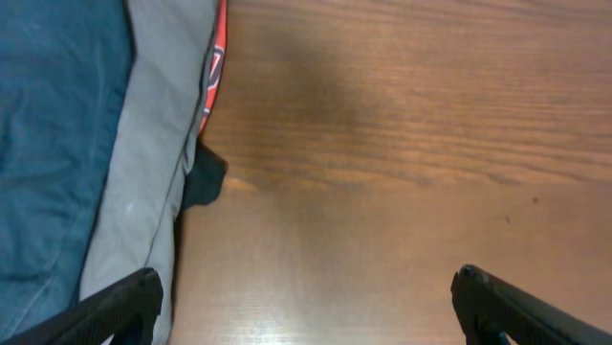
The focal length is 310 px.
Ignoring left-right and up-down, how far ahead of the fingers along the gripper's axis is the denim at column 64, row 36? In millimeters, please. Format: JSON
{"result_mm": 236}
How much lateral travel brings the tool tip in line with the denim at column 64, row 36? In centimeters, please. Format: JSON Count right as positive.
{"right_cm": -22.3}
